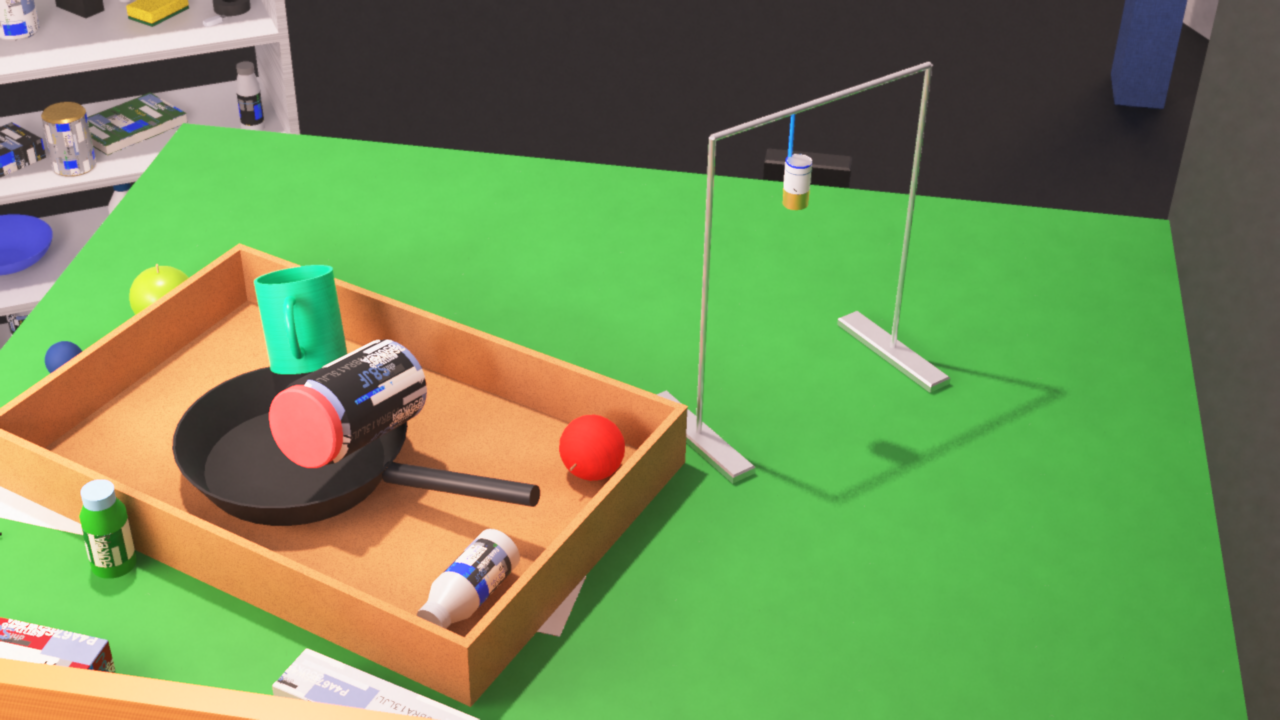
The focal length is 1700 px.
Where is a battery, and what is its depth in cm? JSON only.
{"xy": [797, 182], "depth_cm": 169.1}
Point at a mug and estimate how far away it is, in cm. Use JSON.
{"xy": [300, 318], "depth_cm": 179.3}
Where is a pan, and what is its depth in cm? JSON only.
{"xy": [283, 490], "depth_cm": 175.0}
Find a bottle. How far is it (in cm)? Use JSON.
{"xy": [106, 531], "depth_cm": 161.8}
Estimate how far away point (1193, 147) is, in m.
2.11
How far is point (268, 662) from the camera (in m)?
1.57
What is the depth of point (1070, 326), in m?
2.02
